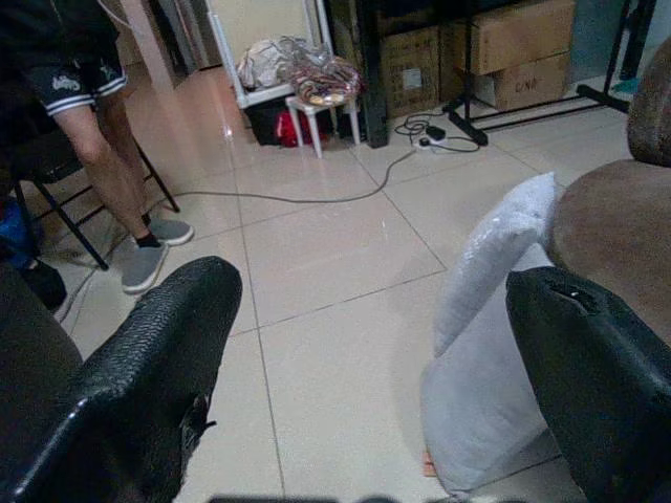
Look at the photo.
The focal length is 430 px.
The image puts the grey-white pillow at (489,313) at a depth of 729 mm.
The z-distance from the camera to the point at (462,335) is 788 mm.
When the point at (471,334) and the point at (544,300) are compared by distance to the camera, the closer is the point at (544,300).
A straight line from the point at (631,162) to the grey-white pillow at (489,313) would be 440 mm long.
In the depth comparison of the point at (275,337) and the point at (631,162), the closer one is the point at (631,162).
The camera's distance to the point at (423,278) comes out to 1236 mm.
